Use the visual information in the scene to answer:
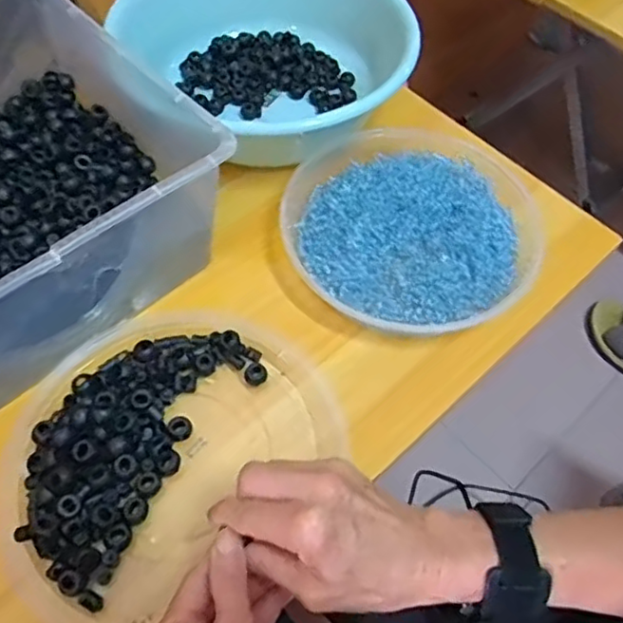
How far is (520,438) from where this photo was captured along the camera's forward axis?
3.243 ft

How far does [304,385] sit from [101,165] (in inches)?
10.14

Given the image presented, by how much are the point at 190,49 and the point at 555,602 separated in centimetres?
62.3

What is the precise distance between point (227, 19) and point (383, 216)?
30.6 cm

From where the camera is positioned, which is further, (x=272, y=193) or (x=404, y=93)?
(x=404, y=93)

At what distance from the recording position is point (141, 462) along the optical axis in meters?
0.450

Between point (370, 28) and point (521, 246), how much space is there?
0.961ft

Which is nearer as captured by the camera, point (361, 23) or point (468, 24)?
point (361, 23)

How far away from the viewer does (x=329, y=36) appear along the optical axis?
0.680 m

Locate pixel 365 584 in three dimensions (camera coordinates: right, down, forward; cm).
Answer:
(2.8, 14.0, 33.7)

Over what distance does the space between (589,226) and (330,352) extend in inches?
11.28

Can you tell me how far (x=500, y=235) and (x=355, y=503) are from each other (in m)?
0.305

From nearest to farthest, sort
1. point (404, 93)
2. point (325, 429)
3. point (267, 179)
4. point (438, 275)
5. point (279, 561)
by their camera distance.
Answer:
point (279, 561)
point (325, 429)
point (438, 275)
point (267, 179)
point (404, 93)

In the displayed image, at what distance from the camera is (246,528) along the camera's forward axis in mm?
353

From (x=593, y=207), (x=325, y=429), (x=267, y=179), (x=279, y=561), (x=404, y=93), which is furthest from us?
(x=593, y=207)

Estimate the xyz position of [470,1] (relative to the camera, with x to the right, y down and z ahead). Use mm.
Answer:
(313, -609, 1169)

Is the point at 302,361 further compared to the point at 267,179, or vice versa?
the point at 267,179

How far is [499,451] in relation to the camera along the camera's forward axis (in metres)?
0.979

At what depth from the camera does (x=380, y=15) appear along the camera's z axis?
24.88 inches

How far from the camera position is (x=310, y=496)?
338mm

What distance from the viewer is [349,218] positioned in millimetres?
565

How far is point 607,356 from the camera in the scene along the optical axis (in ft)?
3.450

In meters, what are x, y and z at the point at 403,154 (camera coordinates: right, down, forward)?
(0.091, -0.155, 0.603)
